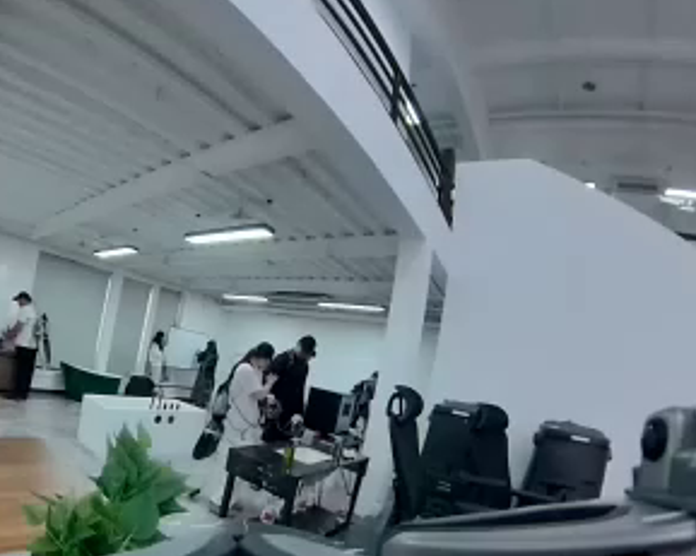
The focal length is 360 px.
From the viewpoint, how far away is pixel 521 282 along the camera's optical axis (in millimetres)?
3889

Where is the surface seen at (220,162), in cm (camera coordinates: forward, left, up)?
(257.3, 88.5, 87.6)

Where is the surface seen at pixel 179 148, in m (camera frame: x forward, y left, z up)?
(2.690, 1.263, 1.087)

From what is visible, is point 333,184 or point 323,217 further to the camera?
point 323,217

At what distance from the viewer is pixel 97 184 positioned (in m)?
3.296

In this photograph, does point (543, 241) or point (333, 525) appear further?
point (543, 241)

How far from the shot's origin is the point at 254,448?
204.8cm

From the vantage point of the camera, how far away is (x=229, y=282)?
6.390m

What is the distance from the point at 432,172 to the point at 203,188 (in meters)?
2.553

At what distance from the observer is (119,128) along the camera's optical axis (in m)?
2.369

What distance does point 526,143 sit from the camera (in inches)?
262.28

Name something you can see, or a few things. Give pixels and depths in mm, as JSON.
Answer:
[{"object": "plant", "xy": [107, 511], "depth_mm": 321}]

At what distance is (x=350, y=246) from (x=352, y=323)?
2415mm

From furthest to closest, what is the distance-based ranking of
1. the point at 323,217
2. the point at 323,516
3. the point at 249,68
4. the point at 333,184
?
1. the point at 323,217
2. the point at 333,184
3. the point at 323,516
4. the point at 249,68

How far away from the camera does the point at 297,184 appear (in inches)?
127.08

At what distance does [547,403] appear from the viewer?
3.340 m

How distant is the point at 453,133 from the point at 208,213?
4.097 meters

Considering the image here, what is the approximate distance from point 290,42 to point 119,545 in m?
1.857
